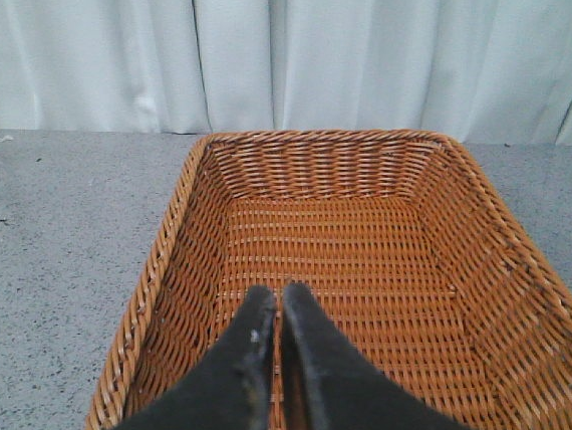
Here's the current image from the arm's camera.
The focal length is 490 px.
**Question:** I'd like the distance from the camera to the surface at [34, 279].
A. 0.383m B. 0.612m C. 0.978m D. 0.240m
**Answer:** A.

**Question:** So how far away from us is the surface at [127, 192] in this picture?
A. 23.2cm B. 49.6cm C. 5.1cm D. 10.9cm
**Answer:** B.

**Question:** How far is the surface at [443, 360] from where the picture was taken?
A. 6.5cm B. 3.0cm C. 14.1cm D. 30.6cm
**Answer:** D.

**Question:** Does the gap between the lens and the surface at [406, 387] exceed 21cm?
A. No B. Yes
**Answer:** B.

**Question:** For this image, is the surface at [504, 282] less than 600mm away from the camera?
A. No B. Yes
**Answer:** B.

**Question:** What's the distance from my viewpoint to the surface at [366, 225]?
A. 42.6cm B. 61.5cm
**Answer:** A.

